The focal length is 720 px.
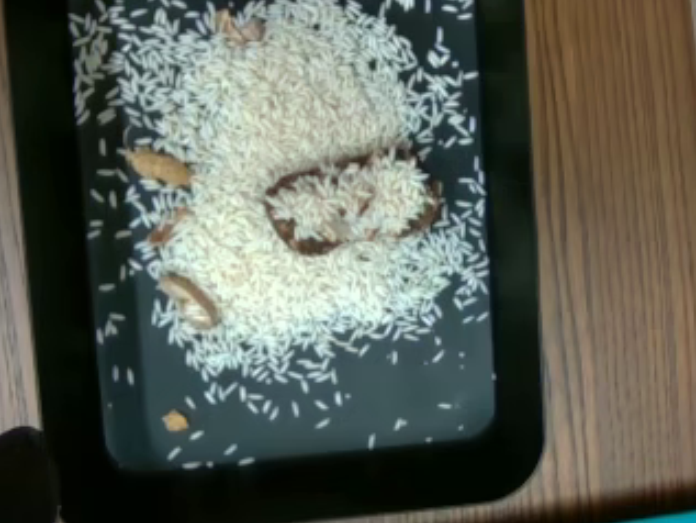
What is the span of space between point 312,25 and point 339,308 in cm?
12.0

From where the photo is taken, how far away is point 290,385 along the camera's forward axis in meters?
0.310

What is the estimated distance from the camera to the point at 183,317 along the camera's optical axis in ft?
0.998

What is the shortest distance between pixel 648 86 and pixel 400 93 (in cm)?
11.2

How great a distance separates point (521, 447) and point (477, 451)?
20 mm

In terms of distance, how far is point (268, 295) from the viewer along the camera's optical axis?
1.001ft

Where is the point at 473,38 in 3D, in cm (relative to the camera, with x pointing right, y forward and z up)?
(5.4, 29.8, 9.6)

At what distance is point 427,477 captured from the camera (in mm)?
316

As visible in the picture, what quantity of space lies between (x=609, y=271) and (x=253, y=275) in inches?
6.15

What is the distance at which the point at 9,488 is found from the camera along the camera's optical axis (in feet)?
0.292

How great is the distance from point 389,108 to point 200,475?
0.174 meters

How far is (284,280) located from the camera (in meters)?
0.305

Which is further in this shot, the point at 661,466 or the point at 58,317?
the point at 661,466

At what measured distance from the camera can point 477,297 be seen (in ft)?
1.017

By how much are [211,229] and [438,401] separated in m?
0.122

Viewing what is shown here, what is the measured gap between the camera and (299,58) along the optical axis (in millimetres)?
295

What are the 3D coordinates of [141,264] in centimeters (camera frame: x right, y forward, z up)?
(-8.4, 30.1, -0.1)

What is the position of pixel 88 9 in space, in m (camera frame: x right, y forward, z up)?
(-0.104, 0.290, 0.102)

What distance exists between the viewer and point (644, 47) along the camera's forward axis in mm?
303
